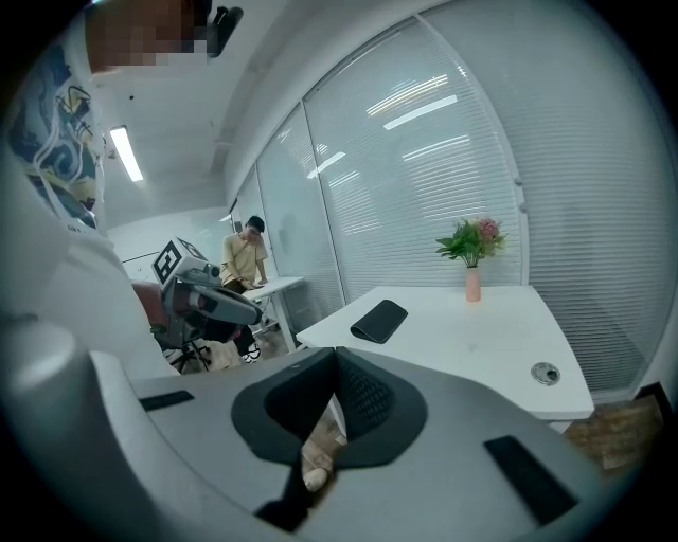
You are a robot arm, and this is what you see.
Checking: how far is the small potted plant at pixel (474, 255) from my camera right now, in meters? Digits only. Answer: 0.49
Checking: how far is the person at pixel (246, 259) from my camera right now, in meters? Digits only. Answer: 1.68
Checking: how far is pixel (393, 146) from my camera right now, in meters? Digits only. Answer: 0.74
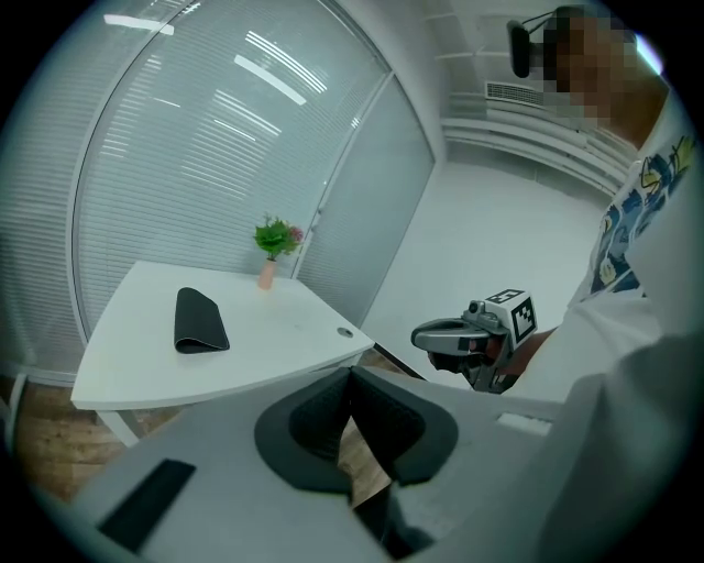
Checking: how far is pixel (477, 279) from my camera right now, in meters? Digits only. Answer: 1.51
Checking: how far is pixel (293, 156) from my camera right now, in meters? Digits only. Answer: 0.69
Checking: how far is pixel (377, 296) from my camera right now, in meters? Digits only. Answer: 2.02
